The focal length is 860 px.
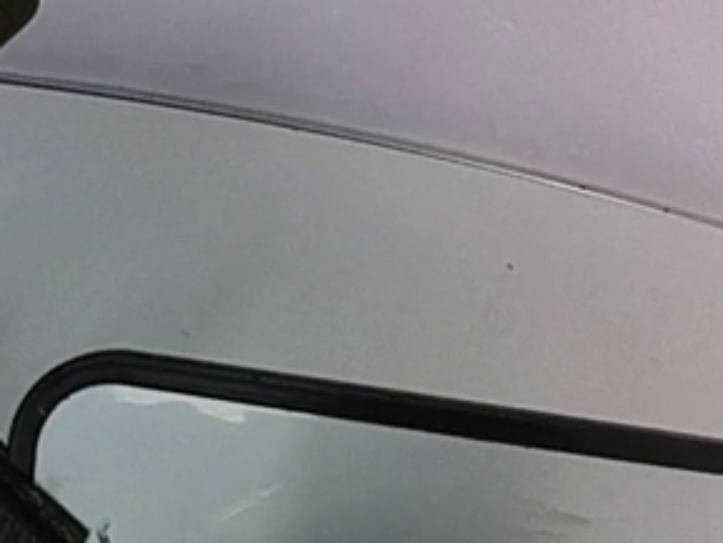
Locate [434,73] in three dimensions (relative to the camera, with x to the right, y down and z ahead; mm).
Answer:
(54, -140, 604)

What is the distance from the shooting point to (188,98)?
675mm

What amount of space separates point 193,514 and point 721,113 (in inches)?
20.23

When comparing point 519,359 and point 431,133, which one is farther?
point 431,133

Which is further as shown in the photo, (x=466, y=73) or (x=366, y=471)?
(x=466, y=73)

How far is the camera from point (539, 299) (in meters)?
0.481

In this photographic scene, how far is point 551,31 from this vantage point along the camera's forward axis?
0.559 metres

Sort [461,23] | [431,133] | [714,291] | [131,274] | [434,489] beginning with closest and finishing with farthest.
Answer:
[434,489], [131,274], [714,291], [461,23], [431,133]

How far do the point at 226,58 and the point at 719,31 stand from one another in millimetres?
357

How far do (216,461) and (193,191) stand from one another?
1.326 feet

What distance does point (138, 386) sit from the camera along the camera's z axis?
148 mm

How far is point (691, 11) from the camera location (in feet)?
1.707

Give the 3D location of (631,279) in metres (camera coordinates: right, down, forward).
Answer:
(0.163, 0.002, 0.505)

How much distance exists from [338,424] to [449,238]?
379 mm

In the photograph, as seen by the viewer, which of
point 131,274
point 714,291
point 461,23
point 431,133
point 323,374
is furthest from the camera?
point 431,133

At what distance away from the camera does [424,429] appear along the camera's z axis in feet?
0.472

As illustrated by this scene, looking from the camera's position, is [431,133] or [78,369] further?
[431,133]

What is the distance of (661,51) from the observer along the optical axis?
0.542 meters

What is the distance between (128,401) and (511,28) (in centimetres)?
48.1

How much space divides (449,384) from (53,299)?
21.5 centimetres

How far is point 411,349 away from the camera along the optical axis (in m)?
0.441

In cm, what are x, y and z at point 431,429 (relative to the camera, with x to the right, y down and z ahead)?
(1.2, 2.6, 14.4)

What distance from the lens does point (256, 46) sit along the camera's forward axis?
0.631 meters
